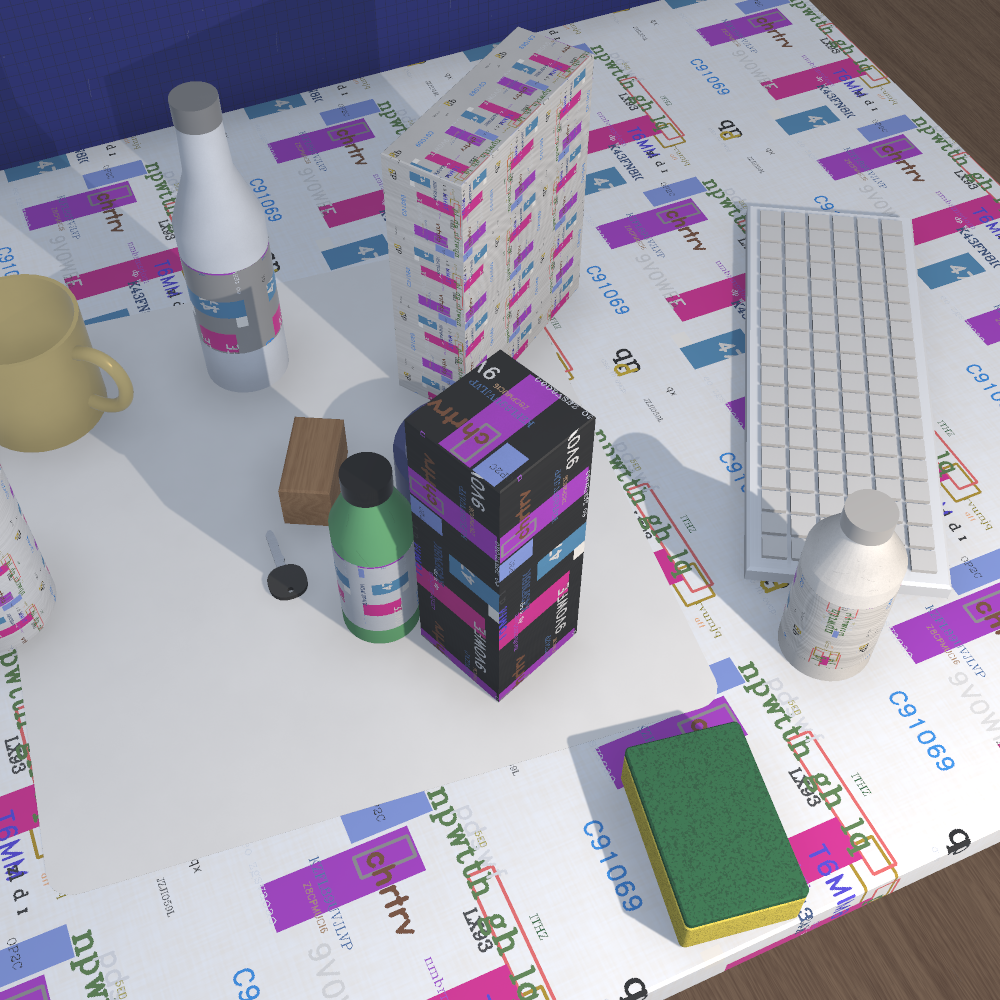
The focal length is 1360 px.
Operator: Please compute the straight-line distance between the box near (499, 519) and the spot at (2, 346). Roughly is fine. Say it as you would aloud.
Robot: Four hundred seventy-two millimetres
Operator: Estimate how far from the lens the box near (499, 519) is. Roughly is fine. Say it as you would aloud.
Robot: Six hundred eighty millimetres
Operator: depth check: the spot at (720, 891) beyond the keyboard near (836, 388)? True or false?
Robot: False
